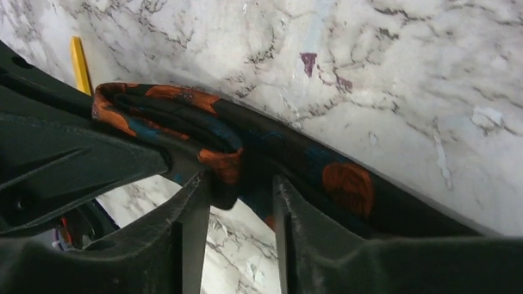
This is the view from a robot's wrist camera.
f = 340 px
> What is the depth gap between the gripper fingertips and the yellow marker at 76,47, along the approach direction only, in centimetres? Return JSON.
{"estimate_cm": 14.1}
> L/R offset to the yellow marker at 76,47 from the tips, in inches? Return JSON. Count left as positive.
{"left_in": 5.2}
